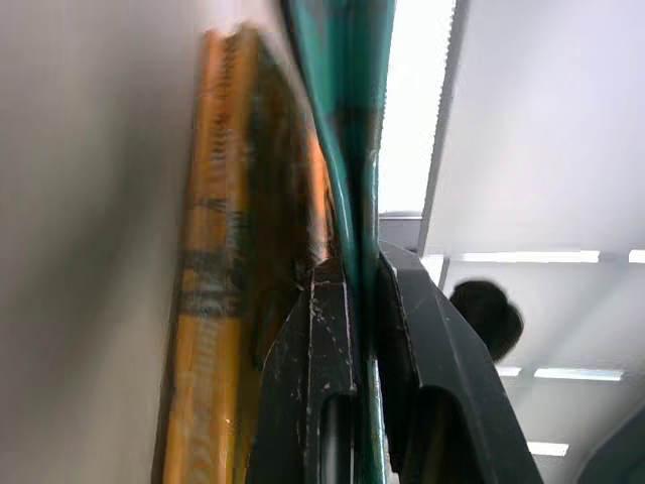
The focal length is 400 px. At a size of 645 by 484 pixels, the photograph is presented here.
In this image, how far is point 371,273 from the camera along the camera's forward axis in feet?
0.258

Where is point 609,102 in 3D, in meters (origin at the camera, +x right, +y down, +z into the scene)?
(0.581, -0.287, 0.795)

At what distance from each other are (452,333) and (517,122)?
90.5 centimetres

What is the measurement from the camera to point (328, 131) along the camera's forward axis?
0.073m

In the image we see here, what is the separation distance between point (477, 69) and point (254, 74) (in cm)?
82.0

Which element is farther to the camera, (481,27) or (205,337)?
(481,27)

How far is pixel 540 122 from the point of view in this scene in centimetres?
83.0

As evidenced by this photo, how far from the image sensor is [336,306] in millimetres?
69

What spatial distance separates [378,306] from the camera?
7.5 cm

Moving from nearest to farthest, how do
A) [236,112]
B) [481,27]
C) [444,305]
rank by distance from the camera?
[444,305], [236,112], [481,27]

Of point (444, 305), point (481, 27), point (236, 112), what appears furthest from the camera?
point (481, 27)

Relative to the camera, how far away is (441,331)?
0.067 m

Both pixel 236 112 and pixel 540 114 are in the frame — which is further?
pixel 540 114

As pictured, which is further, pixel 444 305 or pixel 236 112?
pixel 236 112

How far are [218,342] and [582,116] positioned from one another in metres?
0.959

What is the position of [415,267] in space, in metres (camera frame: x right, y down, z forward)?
(0.018, 0.005, 0.078)

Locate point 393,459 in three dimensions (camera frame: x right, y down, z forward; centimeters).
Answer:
(1.2, 3.7, 6.8)

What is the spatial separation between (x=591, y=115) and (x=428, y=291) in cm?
95.1

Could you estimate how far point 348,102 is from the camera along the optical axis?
0.236 feet

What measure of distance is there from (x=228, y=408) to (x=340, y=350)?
3.7cm

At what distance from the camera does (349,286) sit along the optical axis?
2.91 inches

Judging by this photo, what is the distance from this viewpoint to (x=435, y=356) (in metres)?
0.061

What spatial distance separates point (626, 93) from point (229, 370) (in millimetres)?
995
